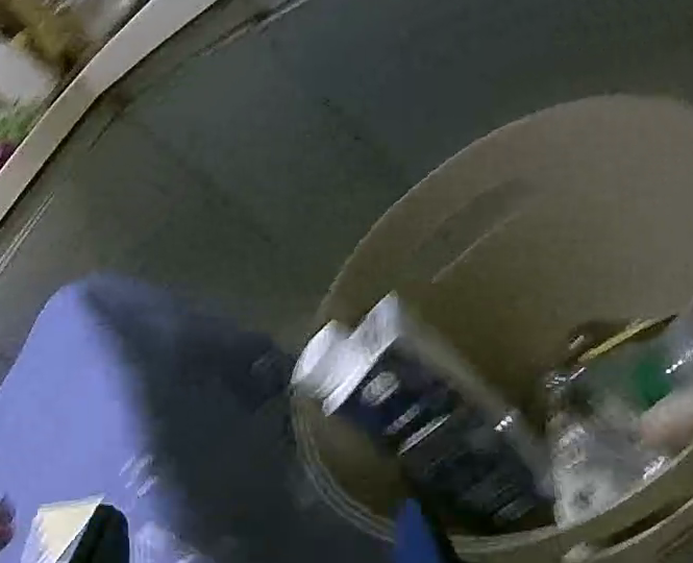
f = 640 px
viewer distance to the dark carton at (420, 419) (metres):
0.25
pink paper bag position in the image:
Pink paper bag not visible.
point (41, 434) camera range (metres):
0.37
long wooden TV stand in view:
No.
